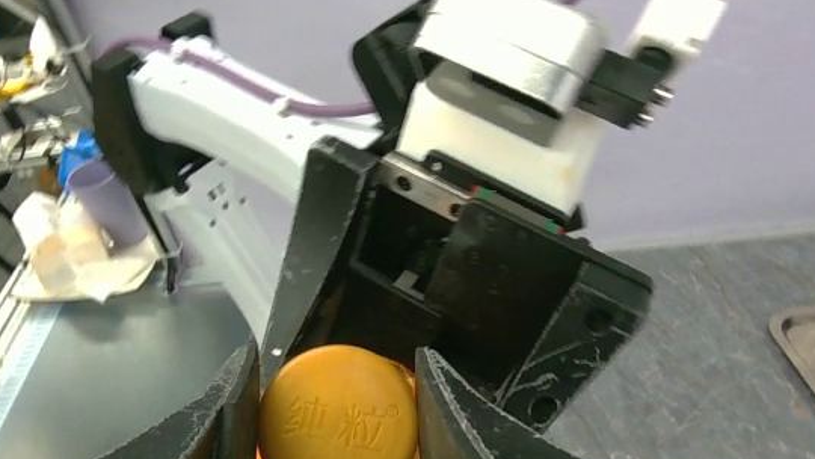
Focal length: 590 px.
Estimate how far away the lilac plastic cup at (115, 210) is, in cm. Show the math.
Physical size ≈ 14.6 cm
Edges: (80, 166), (140, 241)
Size in pixels = sqrt((140 - 80)^2 + (241 - 166)^2) = 96 px
Distance = focal length * physical size / size in pixels = 590 * 14.6 / 96 = 89.7 cm
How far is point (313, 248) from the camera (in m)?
0.193
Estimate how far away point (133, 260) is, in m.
0.892
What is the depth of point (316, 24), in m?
0.665
